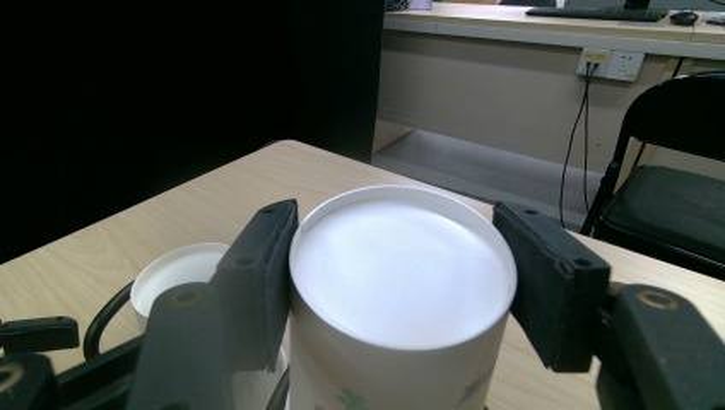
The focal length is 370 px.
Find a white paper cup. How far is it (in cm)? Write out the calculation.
Pixel: (404, 265)
Edge pixels: (293, 298), (512, 298)
Span in pixels = 512 - 293 = 219 px
Real span: about 4.6 cm
Distance = focal length * real span / span in pixels = 370 * 4.6 / 219 = 7.8 cm
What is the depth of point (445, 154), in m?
1.905
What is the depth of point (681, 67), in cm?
107.4
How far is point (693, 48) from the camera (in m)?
1.030
